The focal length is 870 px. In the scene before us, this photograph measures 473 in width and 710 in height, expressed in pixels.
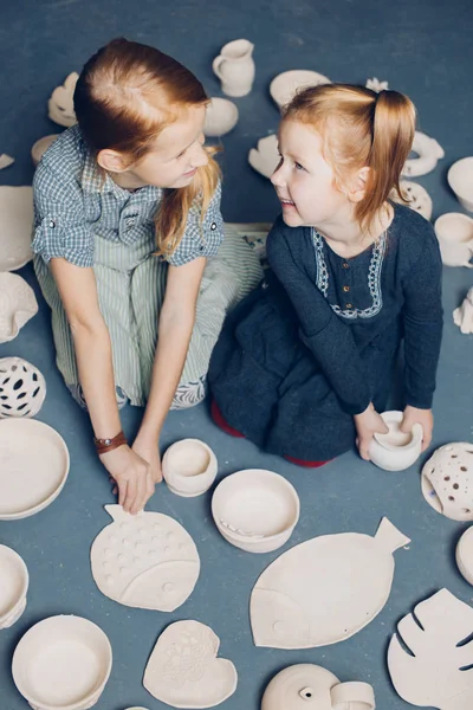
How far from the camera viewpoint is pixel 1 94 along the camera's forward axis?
2340mm

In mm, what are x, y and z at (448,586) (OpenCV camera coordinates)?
(373, 406, 1535)

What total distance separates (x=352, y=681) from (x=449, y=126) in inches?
59.4

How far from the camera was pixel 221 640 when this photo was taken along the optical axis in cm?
146

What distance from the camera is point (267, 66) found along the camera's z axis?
96.0 inches

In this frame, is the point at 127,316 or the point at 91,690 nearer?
the point at 91,690

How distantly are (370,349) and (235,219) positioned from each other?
586 millimetres

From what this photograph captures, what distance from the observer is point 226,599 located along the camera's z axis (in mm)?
1506

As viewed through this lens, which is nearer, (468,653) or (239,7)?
(468,653)

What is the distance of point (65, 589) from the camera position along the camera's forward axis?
4.96ft

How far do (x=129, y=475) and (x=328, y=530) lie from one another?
1.23ft

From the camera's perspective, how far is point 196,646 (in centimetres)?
143

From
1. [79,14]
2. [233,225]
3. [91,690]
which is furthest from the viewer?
[79,14]

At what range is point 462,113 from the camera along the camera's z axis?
2365 mm

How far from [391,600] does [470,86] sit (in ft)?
5.06

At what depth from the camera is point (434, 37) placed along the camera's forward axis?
2.58 metres

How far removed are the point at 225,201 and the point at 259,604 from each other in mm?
1005

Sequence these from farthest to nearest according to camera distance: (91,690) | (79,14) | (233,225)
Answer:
(79,14) > (233,225) > (91,690)

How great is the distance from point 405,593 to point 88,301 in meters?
0.74

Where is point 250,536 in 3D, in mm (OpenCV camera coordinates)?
(24, 320, 1541)

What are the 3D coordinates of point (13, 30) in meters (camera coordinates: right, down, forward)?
(-0.64, -0.93, 2.52)

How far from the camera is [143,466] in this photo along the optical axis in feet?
5.10

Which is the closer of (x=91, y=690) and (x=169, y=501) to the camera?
(x=91, y=690)
